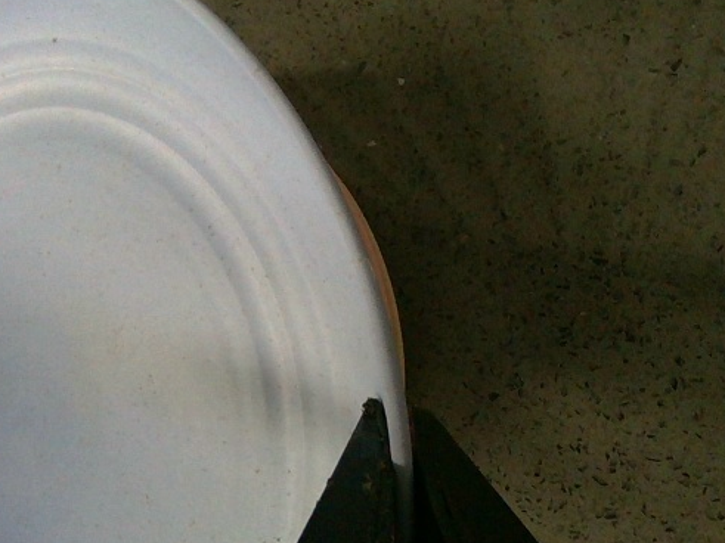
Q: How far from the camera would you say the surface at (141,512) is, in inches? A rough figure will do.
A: 5
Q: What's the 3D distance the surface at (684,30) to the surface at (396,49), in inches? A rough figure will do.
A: 4
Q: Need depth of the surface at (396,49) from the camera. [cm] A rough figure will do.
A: 22
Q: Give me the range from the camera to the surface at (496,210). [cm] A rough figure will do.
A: 20
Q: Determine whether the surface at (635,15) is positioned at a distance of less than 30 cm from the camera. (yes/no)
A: Yes.
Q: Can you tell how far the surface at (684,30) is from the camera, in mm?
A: 187
